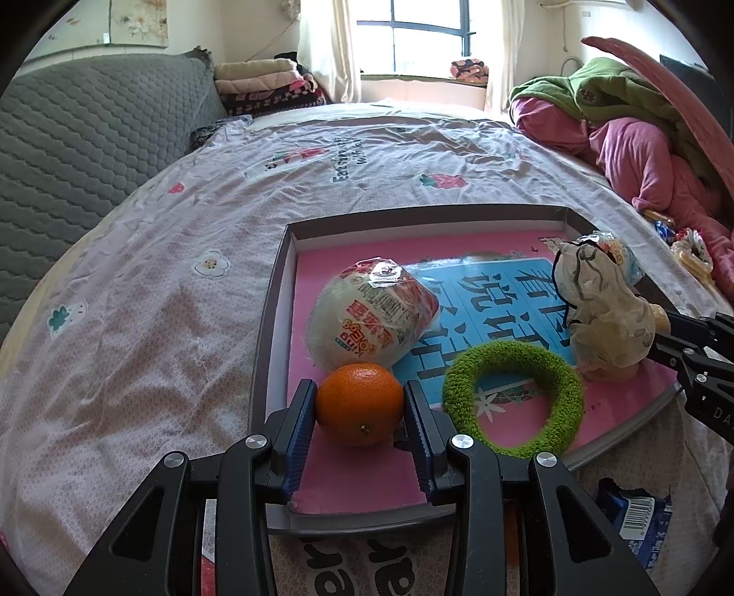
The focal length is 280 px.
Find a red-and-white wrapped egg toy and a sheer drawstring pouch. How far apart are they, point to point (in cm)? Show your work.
Red-and-white wrapped egg toy: pixel (372, 317), depth ≈ 12.5 cm
Sheer drawstring pouch: pixel (601, 317), depth ≈ 10.4 cm
Difference across the image ≈ 11.5 cm
Depth difference = 12.5 − 10.4 = 2.1 cm
Straight-line distance = √(difference across the image² + depth difference²) = √(11.5² + 2.1²) = 11.7 cm
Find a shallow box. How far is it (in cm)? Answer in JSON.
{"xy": [272, 330], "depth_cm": 15.3}
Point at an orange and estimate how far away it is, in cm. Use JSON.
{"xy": [360, 404], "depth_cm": 10.1}
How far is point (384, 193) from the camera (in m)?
0.33
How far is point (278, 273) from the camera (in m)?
0.18
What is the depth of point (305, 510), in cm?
9.7
